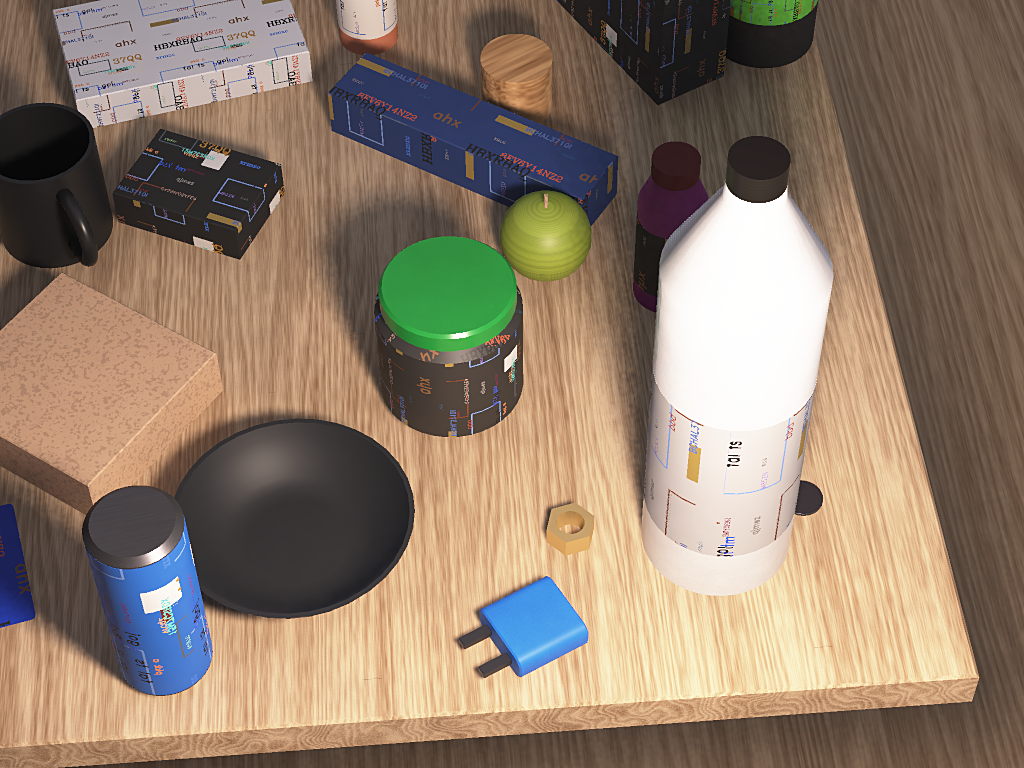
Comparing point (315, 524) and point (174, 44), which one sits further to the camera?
point (174, 44)

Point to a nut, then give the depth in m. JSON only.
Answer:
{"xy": [570, 518], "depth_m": 1.248}

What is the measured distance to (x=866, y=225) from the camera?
2.35 meters

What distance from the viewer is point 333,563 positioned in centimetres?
123.2

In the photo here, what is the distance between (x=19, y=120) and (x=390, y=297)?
309mm

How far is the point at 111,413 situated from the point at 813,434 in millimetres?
427

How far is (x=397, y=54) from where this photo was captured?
1.52m

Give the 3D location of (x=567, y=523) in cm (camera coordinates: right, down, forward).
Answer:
(3.3, 8.3, 125.2)

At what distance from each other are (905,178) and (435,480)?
1.26 m

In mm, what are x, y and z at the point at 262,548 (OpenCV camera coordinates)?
(-147, 97, 1239)

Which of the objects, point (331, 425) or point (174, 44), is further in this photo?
point (174, 44)

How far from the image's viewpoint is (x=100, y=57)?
1475 millimetres

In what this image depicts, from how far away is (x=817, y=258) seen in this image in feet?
3.44

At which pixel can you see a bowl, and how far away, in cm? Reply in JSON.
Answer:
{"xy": [295, 517], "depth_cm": 125.3}

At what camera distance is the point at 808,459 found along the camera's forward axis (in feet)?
4.21

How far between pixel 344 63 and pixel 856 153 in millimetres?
1053

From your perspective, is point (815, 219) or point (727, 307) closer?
point (727, 307)

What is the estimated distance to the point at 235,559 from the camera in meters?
1.23

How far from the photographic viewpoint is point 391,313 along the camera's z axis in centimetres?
123.3
